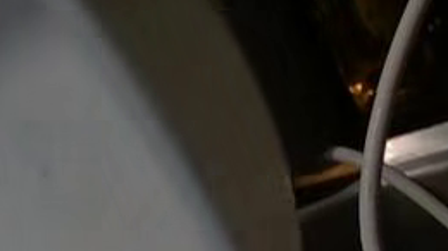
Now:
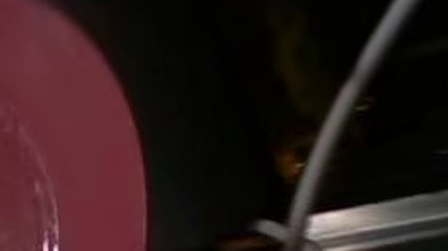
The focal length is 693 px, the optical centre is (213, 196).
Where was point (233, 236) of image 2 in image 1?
[308, 169]
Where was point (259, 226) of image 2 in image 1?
[334, 153]
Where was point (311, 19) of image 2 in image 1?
out of view
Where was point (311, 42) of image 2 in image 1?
out of view
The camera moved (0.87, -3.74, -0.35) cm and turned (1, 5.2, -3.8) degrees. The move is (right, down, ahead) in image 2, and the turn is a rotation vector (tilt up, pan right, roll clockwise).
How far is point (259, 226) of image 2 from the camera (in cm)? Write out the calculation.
In image 1: (334, 153)
Lens distortion: small
With the camera's turn undone = (334, 153) rotated by (-1, -5.2, 3.8) degrees = (272, 172)
Parallax in y = 172 - 226 = -54 px
Pixels from centre = 172 - 196 = -24 px
Depth = (focal length × move down - pixels from centre × move ahead) / parallax = (693 × (-3.74) - (-24) × (-0.35)) / (-54) = (-2591.82 - 8.4) / (-54) = -2600.22 / (-54) = 48.2 cm
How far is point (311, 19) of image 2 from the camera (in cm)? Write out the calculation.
In image 1: out of view, so can't triangulate
Depth ≈ 47.4 cm
